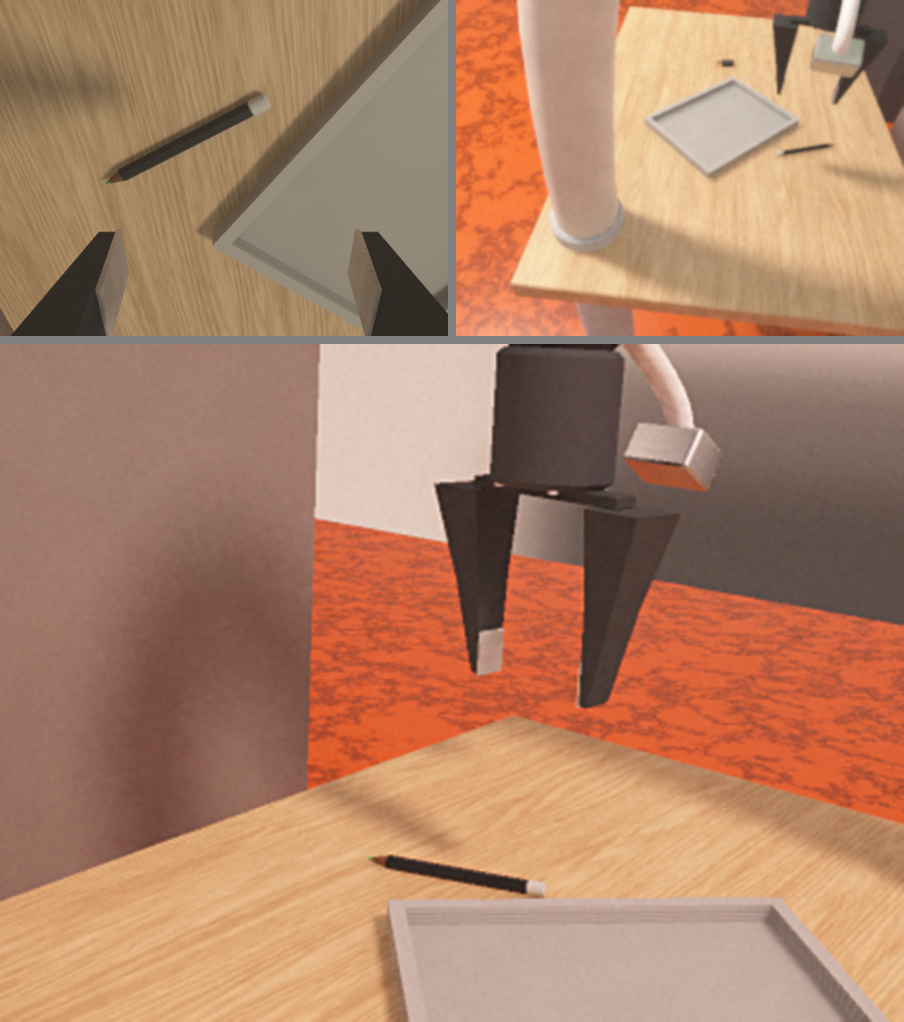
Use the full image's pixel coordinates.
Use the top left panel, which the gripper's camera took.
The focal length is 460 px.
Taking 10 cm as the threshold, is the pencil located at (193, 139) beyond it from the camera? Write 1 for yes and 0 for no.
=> 1
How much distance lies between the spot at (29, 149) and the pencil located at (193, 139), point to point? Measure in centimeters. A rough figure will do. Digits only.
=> 9
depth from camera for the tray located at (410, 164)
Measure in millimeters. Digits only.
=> 242
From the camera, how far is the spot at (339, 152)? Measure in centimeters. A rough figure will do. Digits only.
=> 24
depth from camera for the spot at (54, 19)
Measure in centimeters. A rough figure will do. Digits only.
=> 21
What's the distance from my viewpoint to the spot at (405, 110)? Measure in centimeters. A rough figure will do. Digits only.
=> 23
